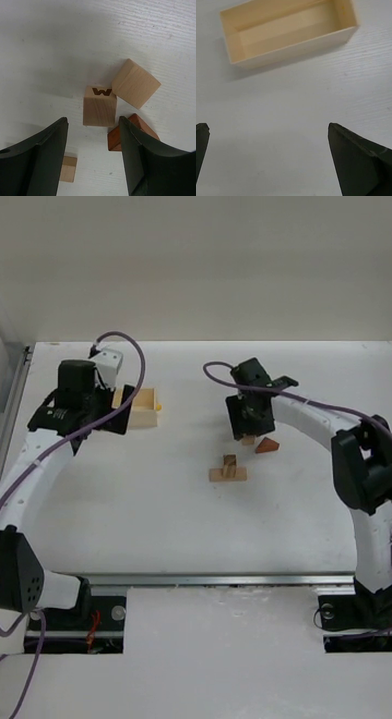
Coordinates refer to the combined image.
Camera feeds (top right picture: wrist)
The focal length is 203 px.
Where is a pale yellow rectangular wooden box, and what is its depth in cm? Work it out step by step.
Location: (294, 48)
Opposite edges: (225, 40), (352, 4)
Size in the image = sqrt((352 - 225)^2 + (40 - 4)^2) = 132 px
Physical size: about 16.6 cm
Depth = focal length * physical size / size in the image = 203 * 16.6 / 132 = 25.5 cm
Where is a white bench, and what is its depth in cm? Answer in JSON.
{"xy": [278, 107], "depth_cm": 33.0}
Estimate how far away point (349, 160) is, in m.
0.11
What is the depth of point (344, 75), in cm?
30.9
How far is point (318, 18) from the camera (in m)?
0.31
